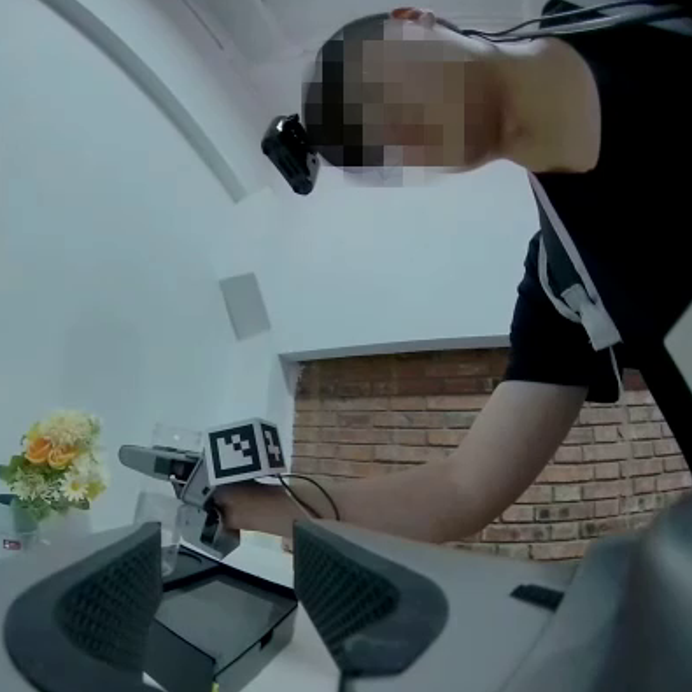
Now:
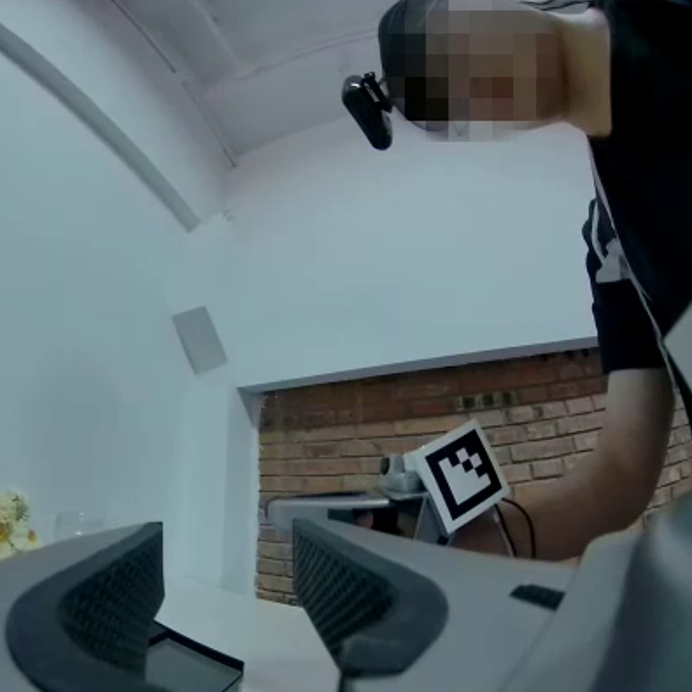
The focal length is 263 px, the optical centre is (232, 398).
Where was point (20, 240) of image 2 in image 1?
[86, 192]
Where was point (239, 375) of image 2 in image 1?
[281, 343]
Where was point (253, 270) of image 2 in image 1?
[296, 244]
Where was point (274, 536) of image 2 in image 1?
hidden
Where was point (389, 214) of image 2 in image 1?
[432, 200]
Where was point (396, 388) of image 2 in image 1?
[431, 365]
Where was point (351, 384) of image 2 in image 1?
[387, 359]
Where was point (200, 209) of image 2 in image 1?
[247, 181]
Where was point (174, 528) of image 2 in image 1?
hidden
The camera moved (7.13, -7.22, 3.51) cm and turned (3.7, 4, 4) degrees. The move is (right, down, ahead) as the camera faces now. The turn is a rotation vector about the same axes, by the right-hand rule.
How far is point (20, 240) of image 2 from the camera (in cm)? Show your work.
Same point in image 1: (86, 192)
Lens distortion: too large to triangulate
Estimated depth ≈ 45.0 cm
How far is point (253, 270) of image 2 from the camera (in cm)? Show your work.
Same point in image 1: (296, 244)
Lens distortion: too large to triangulate
Estimated depth ≈ 103.6 cm
